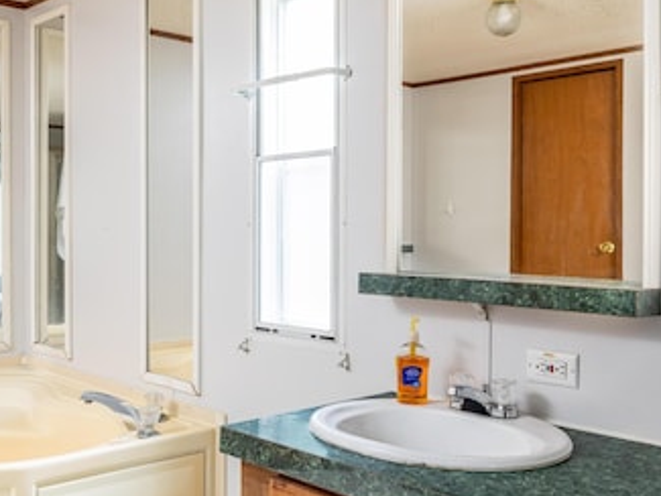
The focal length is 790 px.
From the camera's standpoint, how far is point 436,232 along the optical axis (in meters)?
2.04

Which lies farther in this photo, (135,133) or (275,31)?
(135,133)

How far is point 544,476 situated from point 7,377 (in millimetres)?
2767

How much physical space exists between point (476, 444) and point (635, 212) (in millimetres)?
610

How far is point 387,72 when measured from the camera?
2.13m

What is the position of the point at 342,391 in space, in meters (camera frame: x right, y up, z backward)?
(0.03, -0.41, -2.26)

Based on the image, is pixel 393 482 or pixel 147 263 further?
pixel 147 263

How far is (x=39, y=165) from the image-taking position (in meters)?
3.63

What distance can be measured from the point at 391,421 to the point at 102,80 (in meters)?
2.08

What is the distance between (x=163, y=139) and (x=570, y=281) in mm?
1731

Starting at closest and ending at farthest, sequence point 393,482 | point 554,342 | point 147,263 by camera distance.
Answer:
point 393,482 < point 554,342 < point 147,263

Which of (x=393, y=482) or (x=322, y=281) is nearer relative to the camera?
(x=393, y=482)

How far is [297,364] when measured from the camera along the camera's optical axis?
7.89ft

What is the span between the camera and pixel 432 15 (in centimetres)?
204

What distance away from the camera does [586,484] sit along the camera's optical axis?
1.39 meters

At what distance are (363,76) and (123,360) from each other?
5.30 ft

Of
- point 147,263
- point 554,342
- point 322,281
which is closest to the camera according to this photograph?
point 554,342

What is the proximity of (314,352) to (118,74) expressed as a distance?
1.53 m

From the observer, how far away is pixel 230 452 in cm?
174

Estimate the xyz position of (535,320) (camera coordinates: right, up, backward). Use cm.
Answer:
(47, -17, -183)

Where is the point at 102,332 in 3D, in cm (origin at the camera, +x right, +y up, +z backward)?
(-95, -35, -326)

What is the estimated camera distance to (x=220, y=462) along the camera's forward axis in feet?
9.01

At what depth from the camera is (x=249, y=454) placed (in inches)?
66.5
